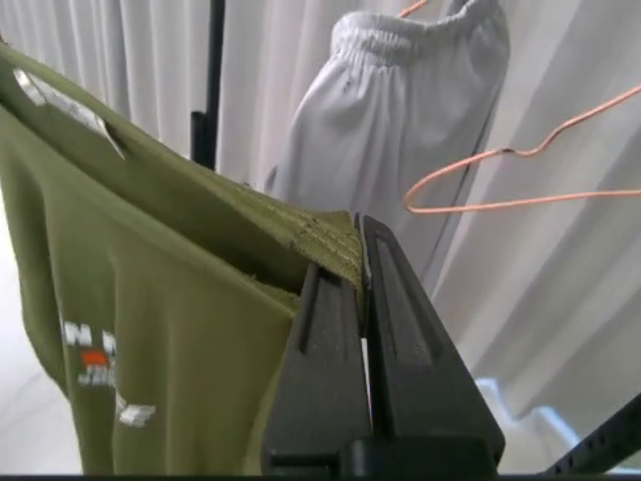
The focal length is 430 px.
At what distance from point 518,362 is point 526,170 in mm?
549

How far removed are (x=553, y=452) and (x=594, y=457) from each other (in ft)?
2.677

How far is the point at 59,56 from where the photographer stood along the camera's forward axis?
6.687 ft

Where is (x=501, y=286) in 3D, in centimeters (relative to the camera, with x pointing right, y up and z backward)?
(48.4, -12.2, -115.5)

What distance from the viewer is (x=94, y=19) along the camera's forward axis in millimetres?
1749

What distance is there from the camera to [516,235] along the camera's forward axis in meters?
1.083

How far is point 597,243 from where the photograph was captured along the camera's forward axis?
3.185 ft

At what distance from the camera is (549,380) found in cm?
114.1

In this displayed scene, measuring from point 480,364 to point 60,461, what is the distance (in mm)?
1086

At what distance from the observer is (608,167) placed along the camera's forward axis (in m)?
0.898

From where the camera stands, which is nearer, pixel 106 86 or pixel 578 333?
pixel 578 333

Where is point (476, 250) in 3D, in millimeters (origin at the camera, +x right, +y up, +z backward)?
(418, -25, -1161)

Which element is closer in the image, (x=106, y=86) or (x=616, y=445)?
(x=616, y=445)

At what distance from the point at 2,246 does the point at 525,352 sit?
5.247 ft

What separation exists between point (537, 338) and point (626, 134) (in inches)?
21.83

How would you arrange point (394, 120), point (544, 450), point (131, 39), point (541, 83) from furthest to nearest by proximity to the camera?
point (131, 39)
point (544, 450)
point (541, 83)
point (394, 120)

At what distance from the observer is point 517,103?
3.142 feet

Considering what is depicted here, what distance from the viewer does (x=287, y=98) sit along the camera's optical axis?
1.354 meters

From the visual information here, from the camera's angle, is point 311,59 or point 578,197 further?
point 311,59

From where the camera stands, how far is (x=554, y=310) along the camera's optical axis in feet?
3.572

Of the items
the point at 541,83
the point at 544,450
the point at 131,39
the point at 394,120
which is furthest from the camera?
the point at 131,39

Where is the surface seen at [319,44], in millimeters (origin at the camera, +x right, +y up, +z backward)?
(-1, 548, -1200)

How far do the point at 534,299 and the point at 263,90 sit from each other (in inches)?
40.51
